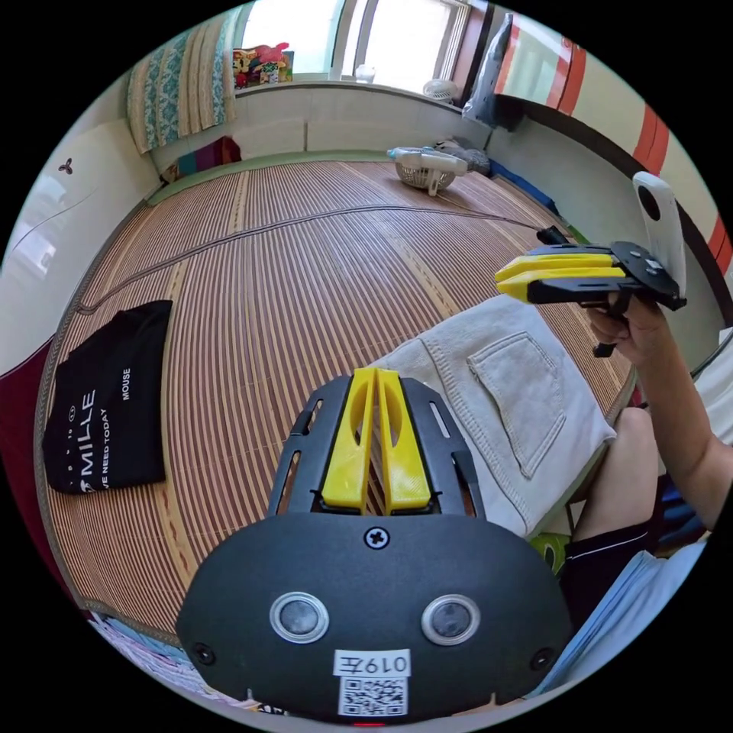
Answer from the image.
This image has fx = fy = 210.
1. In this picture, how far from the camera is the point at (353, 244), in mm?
475
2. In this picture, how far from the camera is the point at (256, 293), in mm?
381
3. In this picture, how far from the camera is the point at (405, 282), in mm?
428
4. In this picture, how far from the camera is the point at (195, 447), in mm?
246
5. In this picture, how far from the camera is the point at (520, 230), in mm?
749
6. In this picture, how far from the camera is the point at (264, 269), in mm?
415
